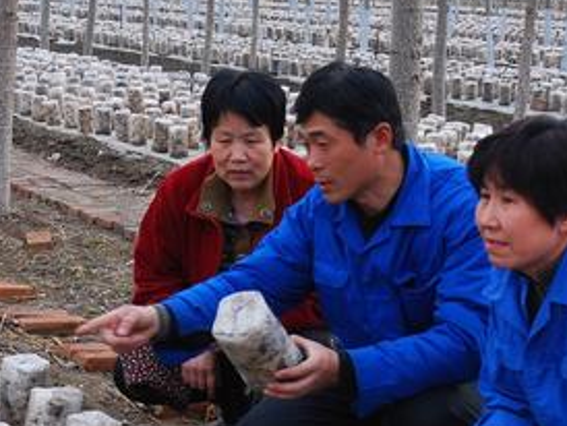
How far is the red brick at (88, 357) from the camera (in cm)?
534.8
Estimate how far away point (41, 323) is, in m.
5.797
